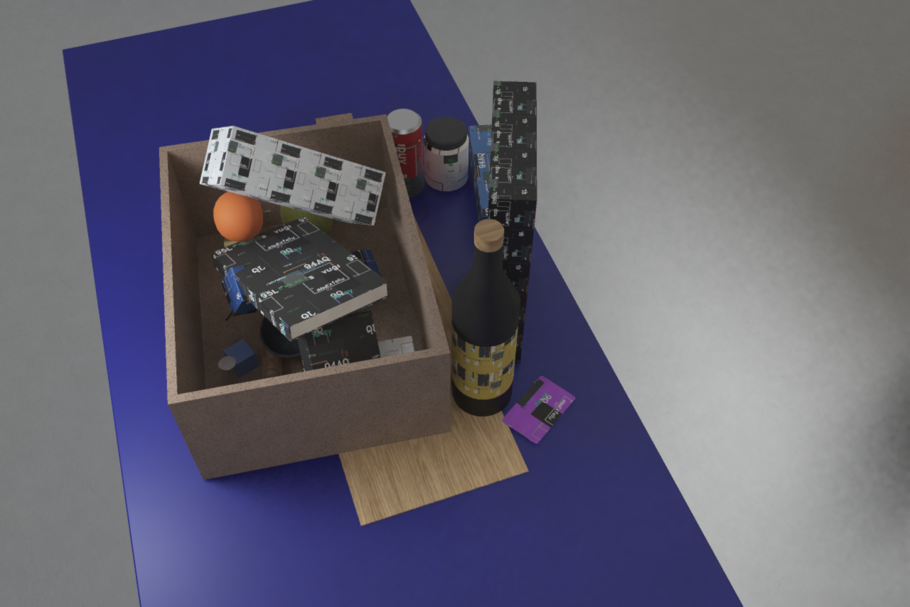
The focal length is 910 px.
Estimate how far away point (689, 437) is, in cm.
215.8
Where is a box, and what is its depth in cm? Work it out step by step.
Location: (291, 175)
Edge pixels: (207, 152), (379, 197)
Span in the image = sqrt((379 - 207)^2 + (197 - 152)^2) = 178 px
True span ≈ 21.3 cm
Distance = focal length * true span / span in the image = 910 * 21.3 / 178 = 108.9 cm
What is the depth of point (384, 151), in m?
1.229
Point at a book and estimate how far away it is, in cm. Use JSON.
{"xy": [301, 277], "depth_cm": 108.4}
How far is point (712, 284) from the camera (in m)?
2.444
